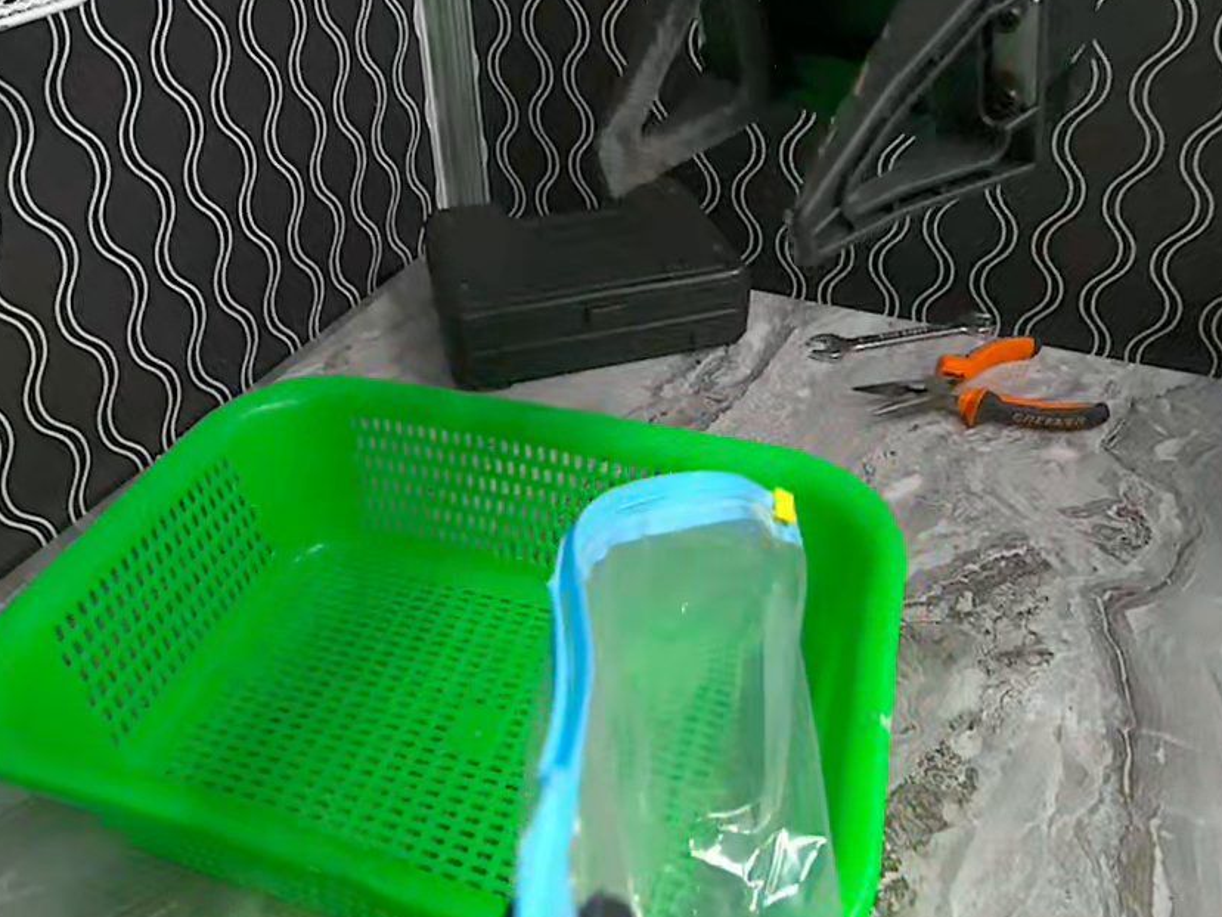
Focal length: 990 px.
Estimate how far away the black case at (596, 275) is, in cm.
76.3
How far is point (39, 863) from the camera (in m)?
0.449
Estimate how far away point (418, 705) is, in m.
0.507
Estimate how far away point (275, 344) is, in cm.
80.7
